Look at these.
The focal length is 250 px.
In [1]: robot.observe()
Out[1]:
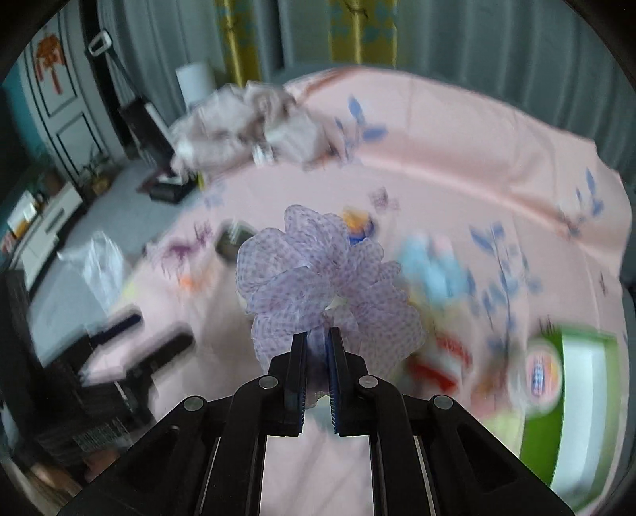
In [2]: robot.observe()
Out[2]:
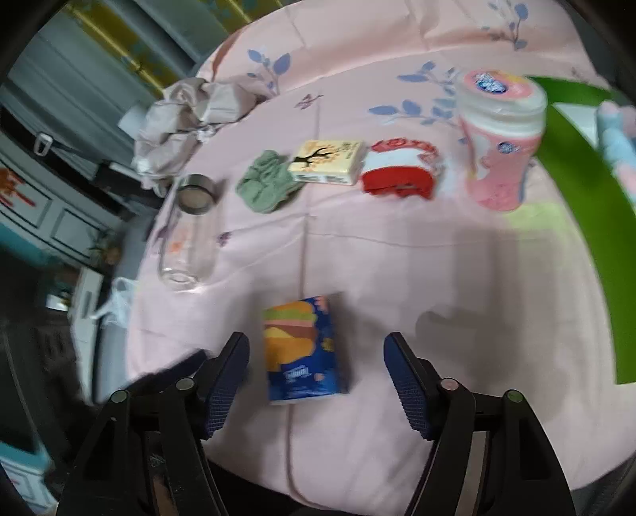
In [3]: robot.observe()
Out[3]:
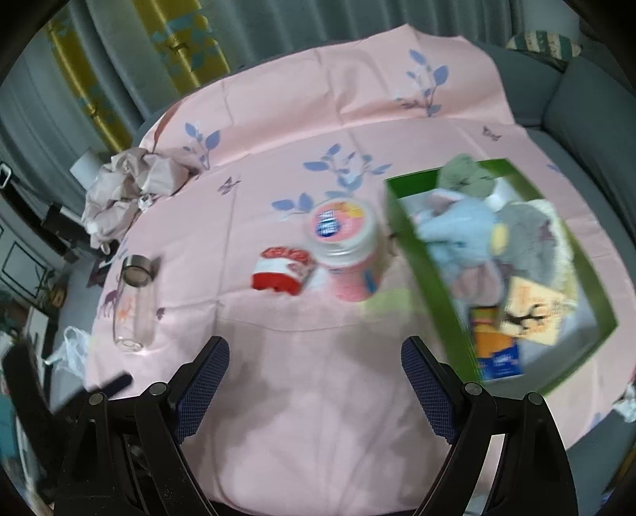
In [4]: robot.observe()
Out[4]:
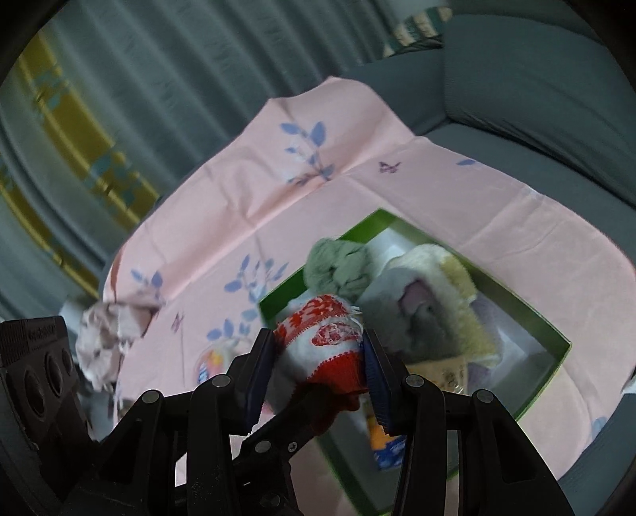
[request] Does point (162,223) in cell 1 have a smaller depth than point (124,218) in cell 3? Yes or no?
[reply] no
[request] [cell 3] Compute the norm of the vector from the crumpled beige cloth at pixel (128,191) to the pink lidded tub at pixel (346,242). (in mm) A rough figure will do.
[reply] approx. 645 millimetres
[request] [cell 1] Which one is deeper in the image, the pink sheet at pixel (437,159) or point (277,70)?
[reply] point (277,70)
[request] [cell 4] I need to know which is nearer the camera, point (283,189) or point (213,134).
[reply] point (283,189)
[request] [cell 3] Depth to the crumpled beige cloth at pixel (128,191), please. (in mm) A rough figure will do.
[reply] approx. 495 millimetres
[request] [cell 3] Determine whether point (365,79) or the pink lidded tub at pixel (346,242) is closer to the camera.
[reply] the pink lidded tub at pixel (346,242)
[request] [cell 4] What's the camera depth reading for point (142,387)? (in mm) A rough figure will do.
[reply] approx. 440 millimetres
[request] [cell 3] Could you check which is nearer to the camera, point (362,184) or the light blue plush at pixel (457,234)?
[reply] the light blue plush at pixel (457,234)
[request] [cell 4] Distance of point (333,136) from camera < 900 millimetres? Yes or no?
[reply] yes
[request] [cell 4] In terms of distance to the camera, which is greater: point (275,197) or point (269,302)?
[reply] point (275,197)
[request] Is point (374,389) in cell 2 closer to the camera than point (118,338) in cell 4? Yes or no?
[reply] yes
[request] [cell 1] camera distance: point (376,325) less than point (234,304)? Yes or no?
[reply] yes
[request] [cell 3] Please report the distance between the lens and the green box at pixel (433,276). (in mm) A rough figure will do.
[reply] approx. 199 millimetres
